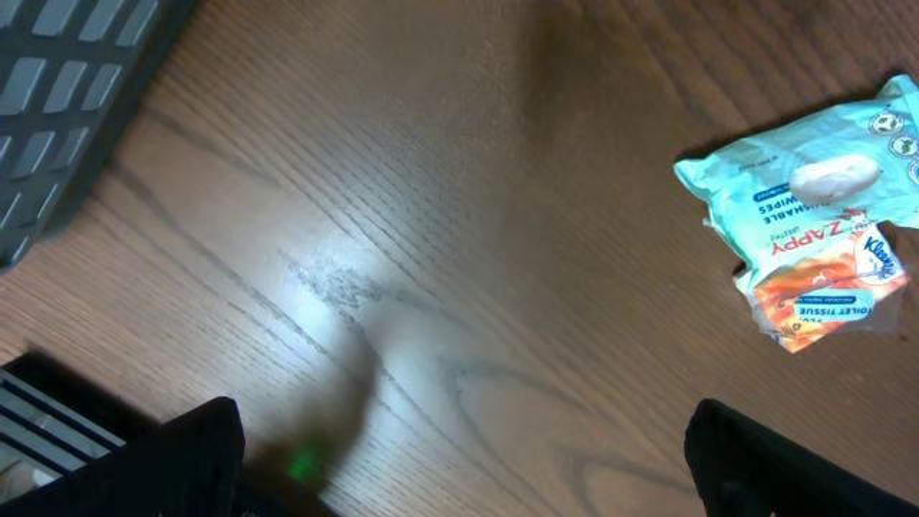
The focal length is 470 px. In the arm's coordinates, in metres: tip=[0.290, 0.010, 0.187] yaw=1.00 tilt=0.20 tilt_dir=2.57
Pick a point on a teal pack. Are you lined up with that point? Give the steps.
Teal pack: pixel (777, 230)
Where the gripper would land: (463, 232)
Error right in the image ≈ 0.165 m
Error up in the image ≈ 0.012 m
Image right, in the arm's axes = (cos(yaw), sin(yaw)) = (cos(1.00), sin(1.00)) = (0.540, 0.841)
Image up, in the arm's axes = (-sin(yaw), cos(yaw)) = (-0.841, 0.540)
Move = error right · image right + error up · image up = 0.165 · (0.540, 0.841) + 0.012 · (-0.841, 0.540) = (0.079, 0.145) m
Goal = tip + move = (0.290, 0.010) + (0.079, 0.145) = (0.369, 0.155) m
Distance to move = √(0.079² + 0.145²) = 0.165 m
Lined up (within 0.02 m)? 0.165 ≥ 0.02, so no
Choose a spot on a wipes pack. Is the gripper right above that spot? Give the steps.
Wipes pack: pixel (812, 180)
Where the gripper would land: (463, 232)
Error right in the image ≈ 0.183 m
Error up in the image ≈ 0.038 m
Image right, in the arm's axes = (cos(yaw), sin(yaw)) = (cos(1.00), sin(1.00)) = (0.540, 0.841)
Image up, in the arm's axes = (-sin(yaw), cos(yaw)) = (-0.841, 0.540)
Move = error right · image right + error up · image up = 0.183 · (0.540, 0.841) + 0.038 · (-0.841, 0.540) = (0.067, 0.174) m
Goal = tip + move = (0.290, 0.010) + (0.067, 0.174) = (0.357, 0.184) m
Distance to move = √(0.067² + 0.174²) = 0.186 m
Lined up (within 0.02 m)? 0.186 ≥ 0.02, so no
